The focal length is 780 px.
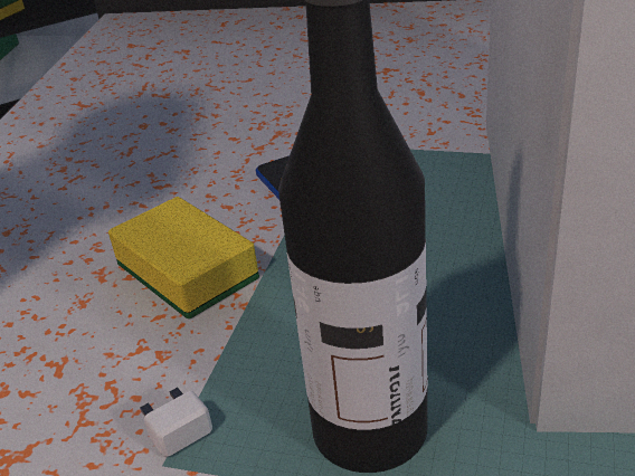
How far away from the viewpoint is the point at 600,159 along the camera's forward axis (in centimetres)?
37.6

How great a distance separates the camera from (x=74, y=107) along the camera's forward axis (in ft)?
3.17

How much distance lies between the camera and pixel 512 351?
0.55 metres

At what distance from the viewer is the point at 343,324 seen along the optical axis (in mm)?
410

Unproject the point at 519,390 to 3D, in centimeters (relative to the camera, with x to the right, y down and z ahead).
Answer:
(13.7, 10.4, 52.2)

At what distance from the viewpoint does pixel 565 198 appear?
1.283 feet

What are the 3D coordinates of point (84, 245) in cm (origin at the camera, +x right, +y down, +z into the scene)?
(-21.2, 0.7, 71.6)

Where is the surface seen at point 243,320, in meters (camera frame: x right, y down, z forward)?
(-0.058, 0.064, 0.609)

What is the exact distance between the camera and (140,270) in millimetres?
648

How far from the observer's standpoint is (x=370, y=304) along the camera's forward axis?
401 mm

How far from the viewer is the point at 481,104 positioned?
2.886 feet

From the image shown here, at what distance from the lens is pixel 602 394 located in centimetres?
46.7

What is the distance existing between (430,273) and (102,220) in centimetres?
32.1
